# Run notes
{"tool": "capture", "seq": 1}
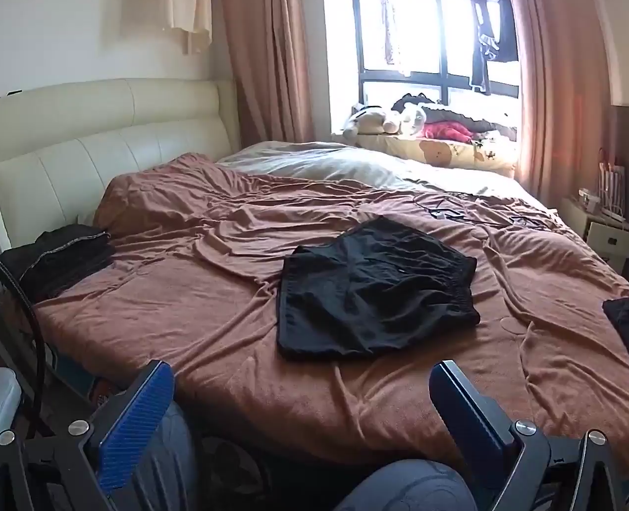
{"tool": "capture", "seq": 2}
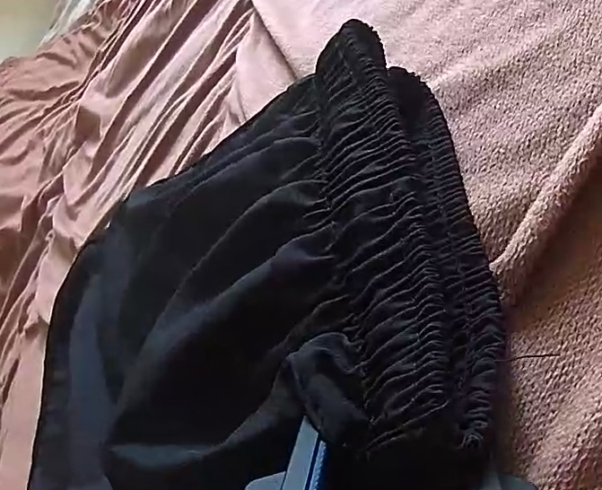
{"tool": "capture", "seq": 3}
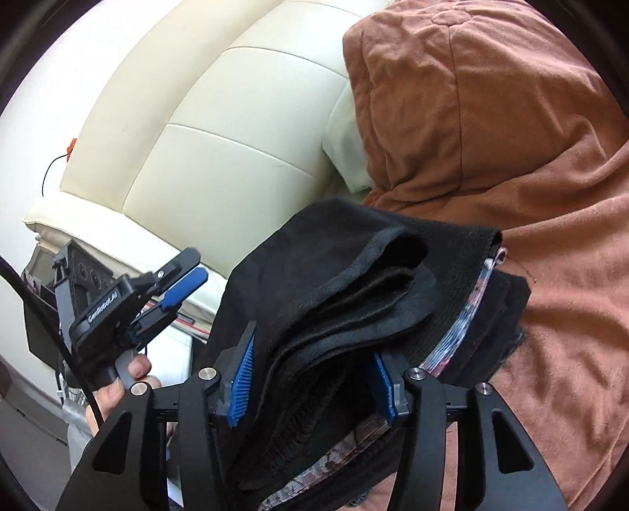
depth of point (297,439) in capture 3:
0.10 m
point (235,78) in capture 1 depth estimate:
1.48 m
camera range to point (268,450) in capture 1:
0.29 m
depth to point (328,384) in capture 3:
0.10 m
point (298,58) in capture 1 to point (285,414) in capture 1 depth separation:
1.12 m
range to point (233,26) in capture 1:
1.35 m
